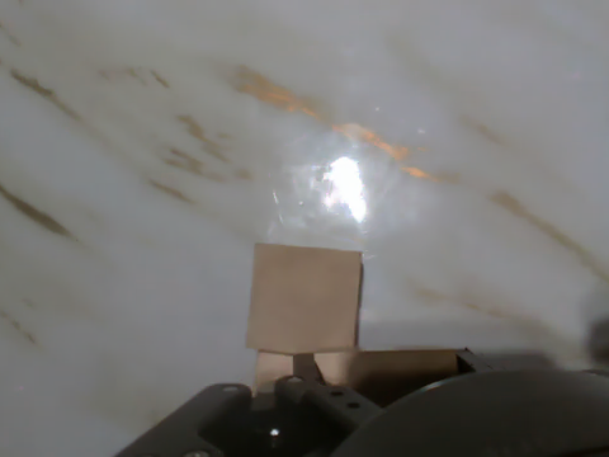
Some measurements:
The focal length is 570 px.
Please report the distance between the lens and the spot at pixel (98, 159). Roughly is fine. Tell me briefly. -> Estimated at 32 cm.
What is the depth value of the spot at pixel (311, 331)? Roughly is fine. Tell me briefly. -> 25 cm.
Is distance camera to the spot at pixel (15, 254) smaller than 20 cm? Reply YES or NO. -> NO.
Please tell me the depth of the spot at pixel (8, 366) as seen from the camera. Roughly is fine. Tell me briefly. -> Looks like 32 cm.
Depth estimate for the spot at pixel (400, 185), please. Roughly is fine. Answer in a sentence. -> The spot at pixel (400, 185) sits about 30 cm away.
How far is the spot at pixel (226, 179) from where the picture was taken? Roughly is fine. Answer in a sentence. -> I'd say 31 cm.
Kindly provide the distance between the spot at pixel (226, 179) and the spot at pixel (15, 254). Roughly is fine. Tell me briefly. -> Best guess: 13 cm.
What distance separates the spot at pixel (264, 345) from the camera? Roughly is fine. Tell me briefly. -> About 25 cm.
